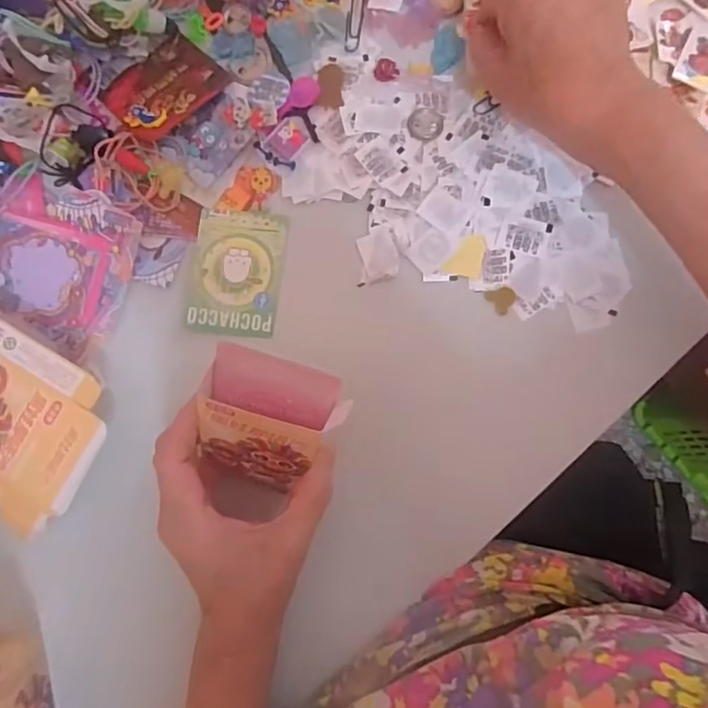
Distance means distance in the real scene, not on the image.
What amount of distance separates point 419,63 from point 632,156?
0.17m

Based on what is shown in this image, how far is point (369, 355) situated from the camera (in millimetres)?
370

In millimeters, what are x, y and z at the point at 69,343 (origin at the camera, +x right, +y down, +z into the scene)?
(-197, -8, 370)

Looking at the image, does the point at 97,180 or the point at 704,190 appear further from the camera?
the point at 97,180

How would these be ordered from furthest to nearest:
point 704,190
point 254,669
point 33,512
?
1. point 33,512
2. point 254,669
3. point 704,190

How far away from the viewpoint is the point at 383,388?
0.37m

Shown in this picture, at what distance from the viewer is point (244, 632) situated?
11.78 inches

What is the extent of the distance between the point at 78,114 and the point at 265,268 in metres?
0.18

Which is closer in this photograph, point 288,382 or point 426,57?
point 288,382

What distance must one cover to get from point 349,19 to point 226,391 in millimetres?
287

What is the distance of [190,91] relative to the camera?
37.4cm

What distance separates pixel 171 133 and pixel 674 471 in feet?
3.14

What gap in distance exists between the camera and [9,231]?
368 millimetres

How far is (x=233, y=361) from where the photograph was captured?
0.868 ft

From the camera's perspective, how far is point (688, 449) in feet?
3.07

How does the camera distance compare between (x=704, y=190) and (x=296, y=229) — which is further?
(x=296, y=229)

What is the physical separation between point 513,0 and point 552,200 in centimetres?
12.2

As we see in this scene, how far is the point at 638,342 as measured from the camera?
35.9 centimetres

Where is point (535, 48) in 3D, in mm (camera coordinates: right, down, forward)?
(95, -162, 287)

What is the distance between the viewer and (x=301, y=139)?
370 millimetres

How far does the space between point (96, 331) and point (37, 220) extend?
0.09m

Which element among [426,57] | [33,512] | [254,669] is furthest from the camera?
[426,57]

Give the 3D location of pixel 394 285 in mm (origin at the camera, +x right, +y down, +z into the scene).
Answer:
(26, -47, 367)
